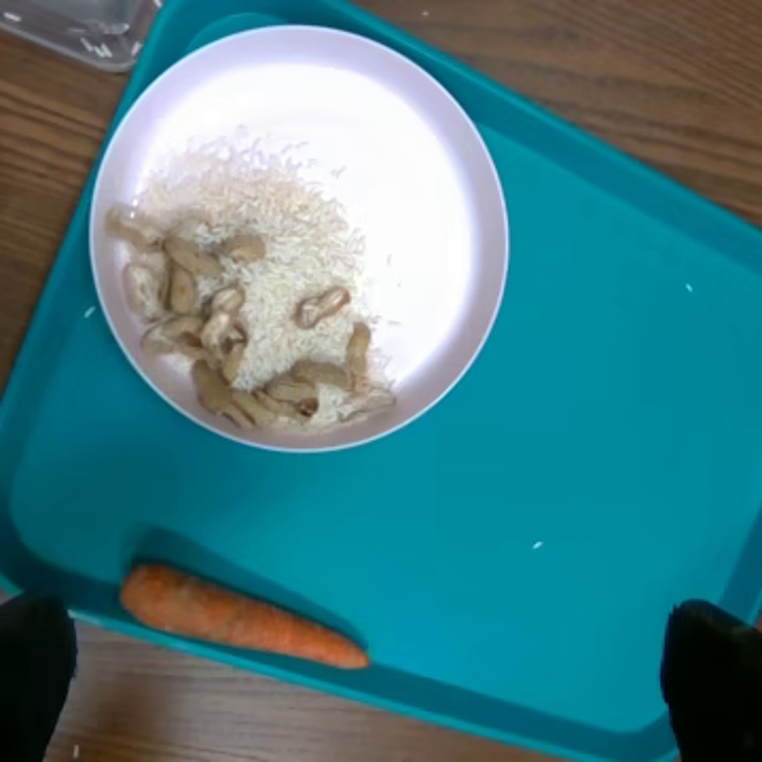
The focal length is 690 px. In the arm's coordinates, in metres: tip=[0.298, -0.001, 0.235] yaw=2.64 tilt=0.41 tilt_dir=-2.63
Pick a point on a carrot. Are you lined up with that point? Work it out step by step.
Carrot: at (178, 602)
Going straight down, the gripper lands at: (258, 403)
Offset right in the image ≈ -0.036 m
Offset up in the image ≈ -0.090 m
Image right, in the arm's axes = (cos(yaw), sin(yaw)) = (cos(2.64), sin(2.64)) = (-0.877, 0.481)
Image up, in the arm's axes = (-sin(yaw), cos(yaw)) = (-0.481, -0.877)
Move = offset right * image right + offset up * image up = -0.036 * (-0.877, 0.481) + (-0.090) * (-0.481, -0.877) = (0.075, 0.062) m
New position = tip + move = (0.298, -0.001) + (0.075, 0.062) = (0.373, 0.061) m
Distance to move = sqrt(0.075^2 + 0.062^2) = 0.097 m
Lined up (within 0.02 m)? 0.097 >= 0.02, so no
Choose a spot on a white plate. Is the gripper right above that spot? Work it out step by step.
White plate: at (305, 85)
Going straight down, the gripper lands at: (258, 403)
Offset right in the image ≈ 0.023 m
Offset up in the image ≈ 0.141 m
Image right, in the arm's axes = (cos(yaw), sin(yaw)) = (cos(2.64), sin(2.64)) = (-0.877, 0.481)
Image up, in the arm's axes = (-sin(yaw), cos(yaw)) = (-0.481, -0.877)
Move = offset right * image right + offset up * image up = 0.023 * (-0.877, 0.481) + 0.141 * (-0.481, -0.877) = (-0.088, -0.113) m
New position = tip + move = (0.298, -0.001) + (-0.088, -0.113) = (0.210, -0.114) m
Distance to move = sqrt((-0.088)^2 + (-0.113)^2) = 0.143 m
Lined up (within 0.02 m)? 0.143 >= 0.02, so no
